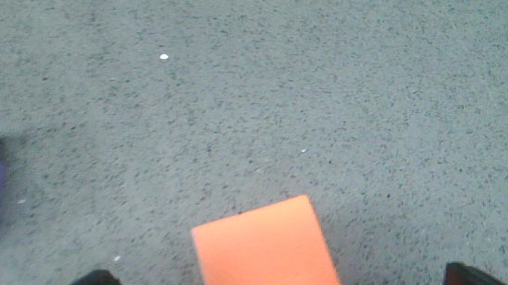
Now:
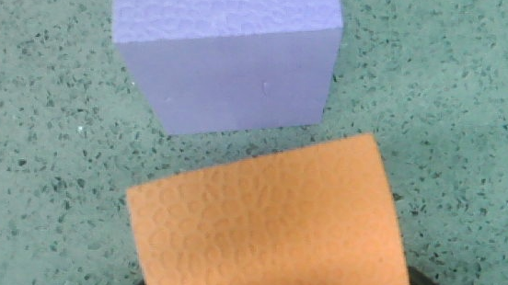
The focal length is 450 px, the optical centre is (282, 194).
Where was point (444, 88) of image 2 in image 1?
[83, 231]
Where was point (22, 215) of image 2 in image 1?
out of view
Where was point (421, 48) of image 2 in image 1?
[75, 203]
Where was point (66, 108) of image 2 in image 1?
out of view
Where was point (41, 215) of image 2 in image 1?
out of view
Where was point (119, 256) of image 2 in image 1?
out of view
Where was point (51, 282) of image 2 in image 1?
out of view
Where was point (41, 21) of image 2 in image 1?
out of view
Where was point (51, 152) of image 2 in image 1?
out of view
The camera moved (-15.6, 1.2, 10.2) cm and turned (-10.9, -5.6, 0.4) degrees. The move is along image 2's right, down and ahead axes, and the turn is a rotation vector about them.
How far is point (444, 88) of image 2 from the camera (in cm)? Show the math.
Match in image 1: (83, 231)
Lens distortion: small
Without the rotation = (83, 231) rotated by (10.9, 5.6, -0.4) degrees = (133, 146)
Shift in x = 133 - 444 = -311 px
Pixels from centre = 133 - 282 = -149 px
Depth = (focal length × move right - pixels from centre × move ahead) / shift = (450 × (-15.6) - (-149) × 10.2) / (-311) = (-7020 - (-1519.8)) / (-311) = -5500.2 / (-311) = 17.7 cm
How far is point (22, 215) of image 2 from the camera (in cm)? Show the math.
Match in image 1: out of view, so can't triangulate
Depth ≈ 16.4 cm
